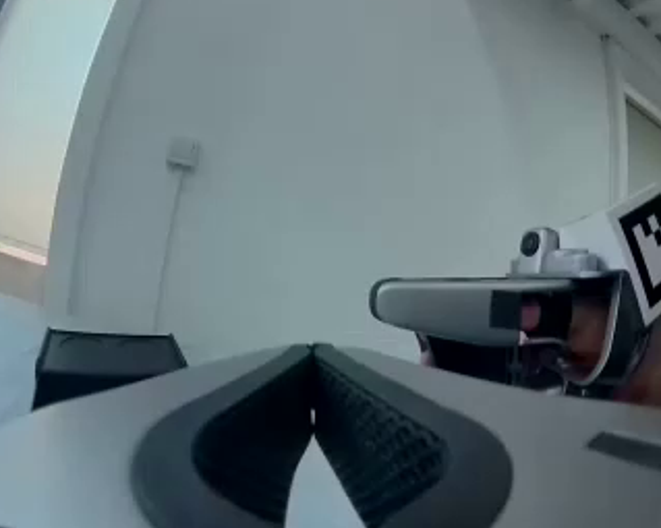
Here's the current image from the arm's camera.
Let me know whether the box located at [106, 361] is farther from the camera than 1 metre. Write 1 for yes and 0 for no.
0
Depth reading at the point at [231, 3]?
0.774 metres.
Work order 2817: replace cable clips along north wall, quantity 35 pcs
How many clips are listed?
The work order lists 35 pcs of cable clips.
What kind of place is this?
It looks like an indoor room with plain, pale walls.
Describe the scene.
Two dark, textured gripper fingers meet at the bottom of the view, in front of a pale wall with a small white box and a cable running down from it. On the right is a grey and black device with a small camera on top, partly held by a hand, next to a black-and-white square marker. A black box-like object sits at the lower left.
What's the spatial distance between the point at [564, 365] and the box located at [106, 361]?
0.604 metres.
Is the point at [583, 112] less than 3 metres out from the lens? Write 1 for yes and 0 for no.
1
